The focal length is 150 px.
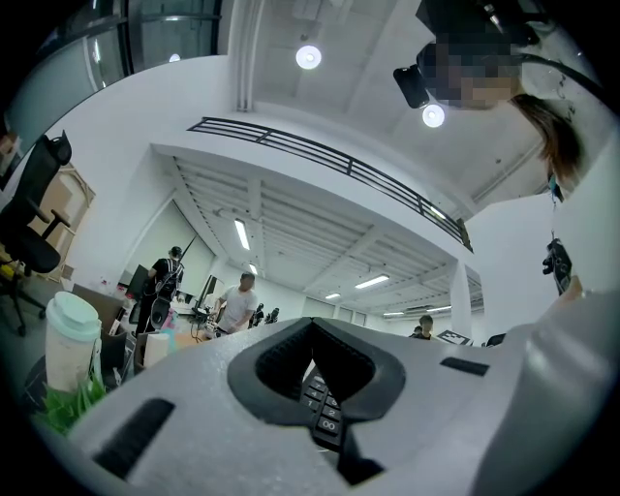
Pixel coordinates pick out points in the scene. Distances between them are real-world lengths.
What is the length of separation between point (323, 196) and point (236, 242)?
350.7 centimetres

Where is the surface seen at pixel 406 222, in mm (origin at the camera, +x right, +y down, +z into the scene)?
(1266, -335, 1703)

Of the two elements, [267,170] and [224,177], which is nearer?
[267,170]

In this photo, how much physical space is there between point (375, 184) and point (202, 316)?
6.116 meters

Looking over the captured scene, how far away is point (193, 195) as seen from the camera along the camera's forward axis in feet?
9.034

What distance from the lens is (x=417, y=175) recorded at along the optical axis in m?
2.959

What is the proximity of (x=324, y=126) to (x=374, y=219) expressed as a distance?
8.695 feet

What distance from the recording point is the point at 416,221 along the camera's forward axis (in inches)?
69.75

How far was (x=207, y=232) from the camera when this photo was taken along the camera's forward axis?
4.100 meters

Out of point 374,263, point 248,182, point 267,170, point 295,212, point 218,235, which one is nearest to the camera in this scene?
point 267,170

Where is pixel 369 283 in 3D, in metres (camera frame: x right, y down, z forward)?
(1.376, 0.822, 3.183)

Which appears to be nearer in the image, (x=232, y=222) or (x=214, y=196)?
(x=214, y=196)

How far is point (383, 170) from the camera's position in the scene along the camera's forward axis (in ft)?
9.142

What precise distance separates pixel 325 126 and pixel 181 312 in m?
6.552

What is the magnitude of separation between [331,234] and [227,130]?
2.645 metres

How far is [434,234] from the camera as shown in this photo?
1.799 m

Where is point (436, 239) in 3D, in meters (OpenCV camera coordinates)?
(1.876, -0.120, 1.771)

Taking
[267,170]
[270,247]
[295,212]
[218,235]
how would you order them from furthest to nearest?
[218,235] > [270,247] > [295,212] > [267,170]

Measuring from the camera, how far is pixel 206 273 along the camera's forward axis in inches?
201.62

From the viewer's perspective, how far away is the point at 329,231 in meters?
2.562

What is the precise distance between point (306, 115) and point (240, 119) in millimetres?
1478

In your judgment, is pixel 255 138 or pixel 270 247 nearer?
pixel 255 138

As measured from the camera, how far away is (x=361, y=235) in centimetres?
242.7
